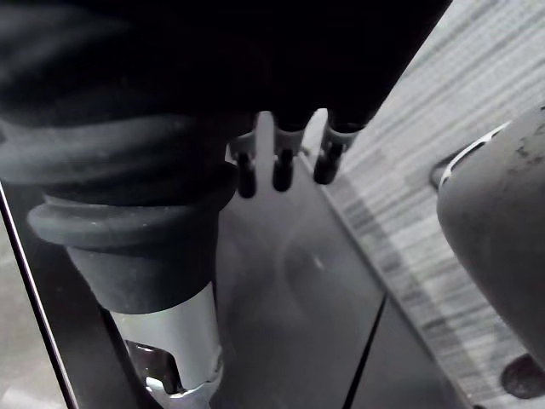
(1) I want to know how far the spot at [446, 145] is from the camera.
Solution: around 0.498 m
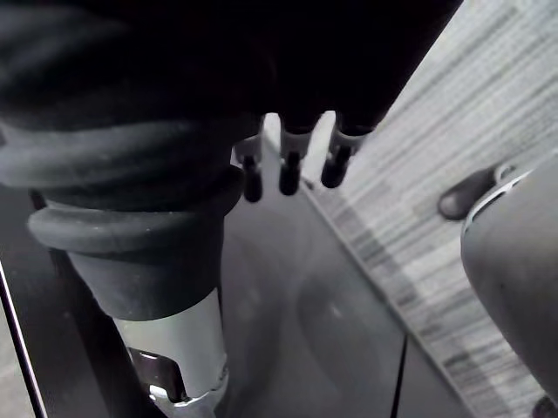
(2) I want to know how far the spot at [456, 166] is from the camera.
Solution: around 0.507 m
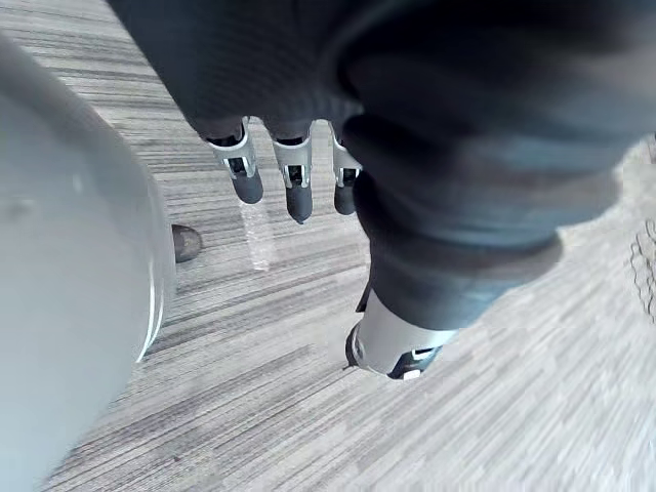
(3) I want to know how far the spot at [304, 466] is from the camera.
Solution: around 0.634 m
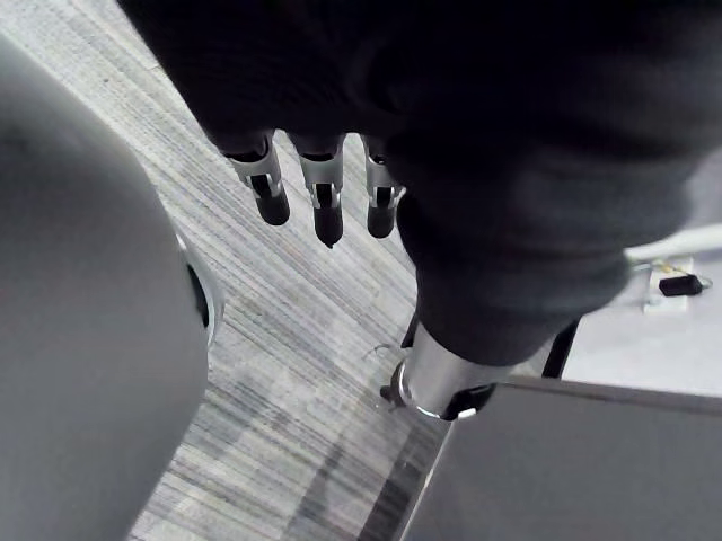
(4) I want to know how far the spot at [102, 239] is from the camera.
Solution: around 0.149 m
